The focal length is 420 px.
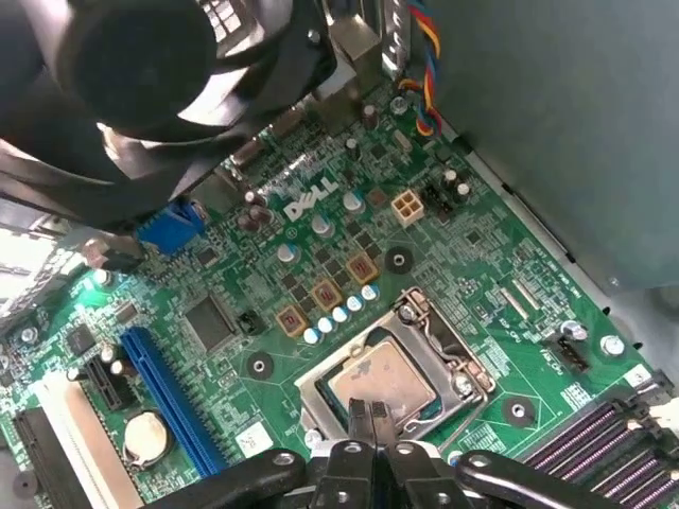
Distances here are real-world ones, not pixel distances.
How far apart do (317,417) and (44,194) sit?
12.2 centimetres

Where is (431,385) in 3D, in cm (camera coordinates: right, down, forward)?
(3.6, 4.9, 16.3)

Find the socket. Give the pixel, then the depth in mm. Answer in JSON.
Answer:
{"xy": [395, 372], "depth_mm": 165}

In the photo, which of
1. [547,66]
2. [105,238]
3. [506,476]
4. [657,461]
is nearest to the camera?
[506,476]

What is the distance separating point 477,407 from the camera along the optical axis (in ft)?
0.535

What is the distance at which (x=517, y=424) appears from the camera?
0.160 metres

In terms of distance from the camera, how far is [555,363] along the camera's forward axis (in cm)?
16.2

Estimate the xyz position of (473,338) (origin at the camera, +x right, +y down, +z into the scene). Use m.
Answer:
(0.054, 0.032, 0.168)

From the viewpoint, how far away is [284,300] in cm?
18.3

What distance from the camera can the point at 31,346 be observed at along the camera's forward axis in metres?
0.199

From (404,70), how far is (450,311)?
0.108m

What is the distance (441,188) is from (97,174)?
0.128 metres

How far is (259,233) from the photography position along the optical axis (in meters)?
0.190

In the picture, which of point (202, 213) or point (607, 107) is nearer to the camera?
point (607, 107)

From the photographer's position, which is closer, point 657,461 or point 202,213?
point 657,461

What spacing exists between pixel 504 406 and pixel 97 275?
0.190 m

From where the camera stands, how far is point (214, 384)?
0.182 m

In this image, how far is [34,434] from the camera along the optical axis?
0.595ft
